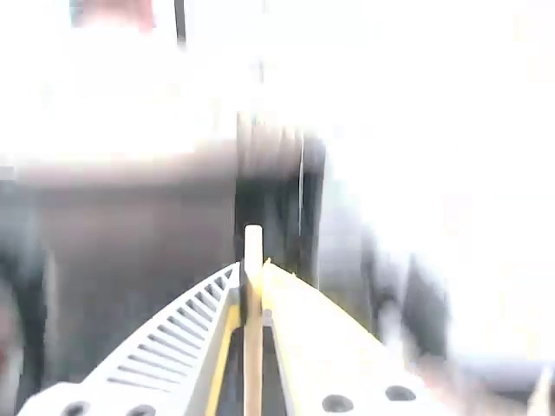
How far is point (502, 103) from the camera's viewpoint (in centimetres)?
96.5

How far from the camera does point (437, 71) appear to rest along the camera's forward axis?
116.7 cm

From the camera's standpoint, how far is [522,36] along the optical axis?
2.957 feet

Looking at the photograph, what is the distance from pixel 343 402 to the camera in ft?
0.25

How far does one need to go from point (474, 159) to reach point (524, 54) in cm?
26.4

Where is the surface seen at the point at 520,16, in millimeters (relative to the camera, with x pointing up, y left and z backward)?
(430, -579, -899)

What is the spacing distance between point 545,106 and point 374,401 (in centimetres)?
100.6

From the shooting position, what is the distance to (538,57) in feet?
2.83

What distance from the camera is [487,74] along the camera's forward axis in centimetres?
100.5

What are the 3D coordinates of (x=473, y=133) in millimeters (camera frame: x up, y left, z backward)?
(185, -547, -1052)

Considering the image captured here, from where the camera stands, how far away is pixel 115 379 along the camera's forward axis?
0.08 m

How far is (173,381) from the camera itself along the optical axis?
0.08m

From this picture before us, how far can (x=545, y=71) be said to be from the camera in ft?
2.79

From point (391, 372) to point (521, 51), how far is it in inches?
42.03

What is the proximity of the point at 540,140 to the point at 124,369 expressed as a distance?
3.355ft

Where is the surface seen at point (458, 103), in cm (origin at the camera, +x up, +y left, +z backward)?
(27.4, -52.1, -108.4)

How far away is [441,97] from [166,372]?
4.050ft

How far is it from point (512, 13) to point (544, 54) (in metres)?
0.14
